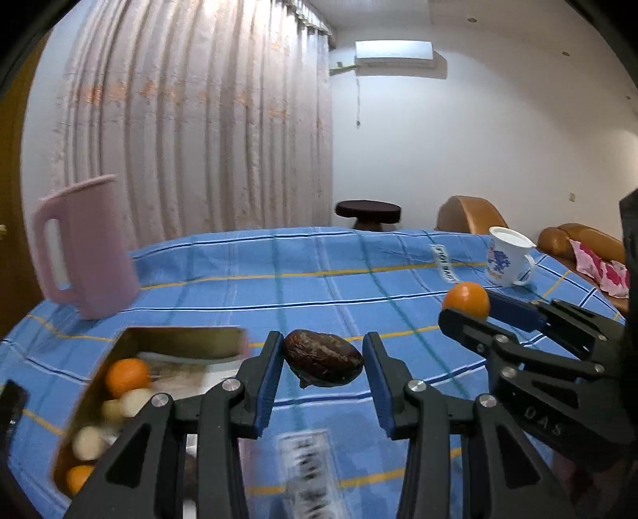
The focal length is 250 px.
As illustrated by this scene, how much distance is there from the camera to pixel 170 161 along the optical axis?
0.90 metres

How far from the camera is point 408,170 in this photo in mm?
2297

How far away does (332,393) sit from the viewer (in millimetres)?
199

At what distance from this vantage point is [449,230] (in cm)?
160.8

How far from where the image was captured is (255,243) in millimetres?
417

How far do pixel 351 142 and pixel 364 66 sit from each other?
0.95 m

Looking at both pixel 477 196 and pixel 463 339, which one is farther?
pixel 477 196

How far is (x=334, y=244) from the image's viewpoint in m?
0.43

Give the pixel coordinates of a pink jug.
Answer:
(86, 246)

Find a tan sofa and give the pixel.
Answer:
(586, 242)

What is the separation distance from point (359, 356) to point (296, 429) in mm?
105

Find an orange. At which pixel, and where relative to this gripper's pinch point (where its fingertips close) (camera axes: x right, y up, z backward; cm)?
(127, 376), offset (-17.0, -5.4, -2.0)

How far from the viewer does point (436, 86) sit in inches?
68.66

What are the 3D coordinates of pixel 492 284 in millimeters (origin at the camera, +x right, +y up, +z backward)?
(335, -18, -394)

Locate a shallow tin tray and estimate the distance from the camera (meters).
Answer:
(182, 343), 0.214 meters

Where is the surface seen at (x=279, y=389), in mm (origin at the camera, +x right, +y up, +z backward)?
(-37, -103, -201)

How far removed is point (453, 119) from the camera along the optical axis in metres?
1.86

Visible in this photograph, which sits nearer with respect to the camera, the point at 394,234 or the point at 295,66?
the point at 394,234

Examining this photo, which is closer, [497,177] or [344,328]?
[344,328]

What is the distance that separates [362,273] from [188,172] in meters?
1.10

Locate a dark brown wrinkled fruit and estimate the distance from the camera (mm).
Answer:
[323, 362], 102 mm

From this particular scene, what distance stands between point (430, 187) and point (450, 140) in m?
0.58
